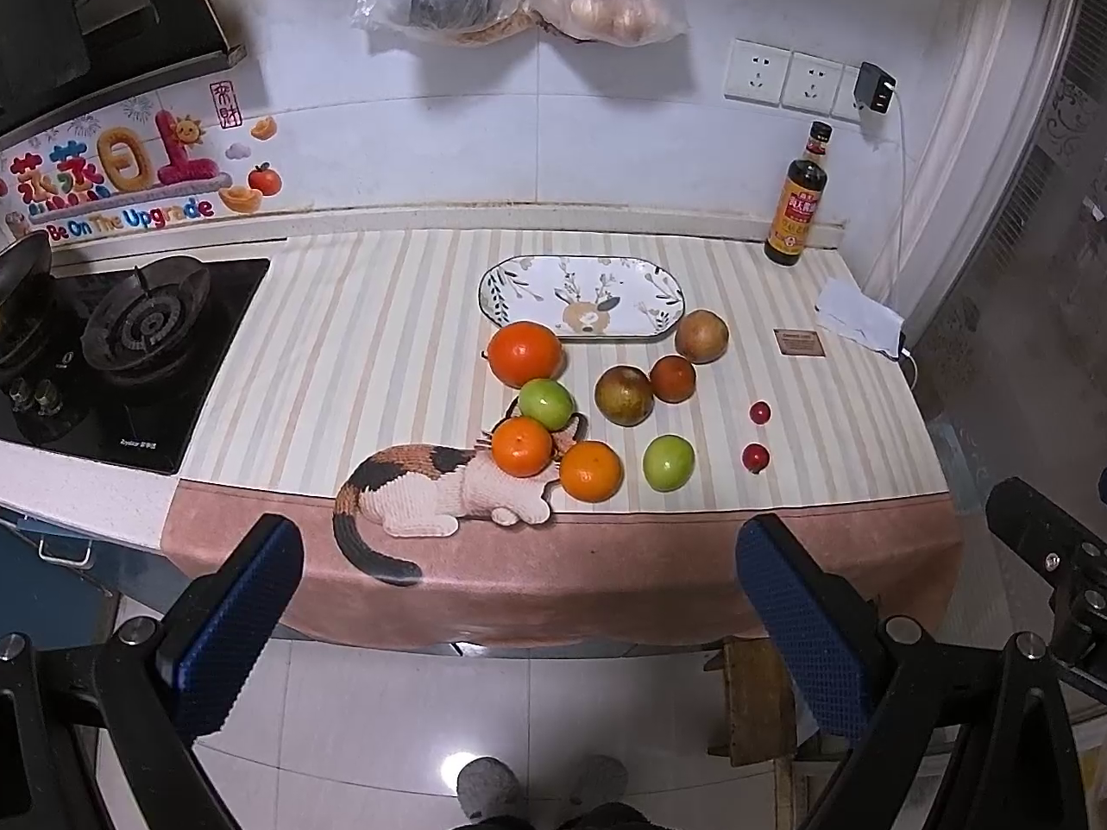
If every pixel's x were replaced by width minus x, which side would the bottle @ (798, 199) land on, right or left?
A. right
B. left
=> B.
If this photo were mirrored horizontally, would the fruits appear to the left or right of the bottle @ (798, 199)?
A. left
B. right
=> B.
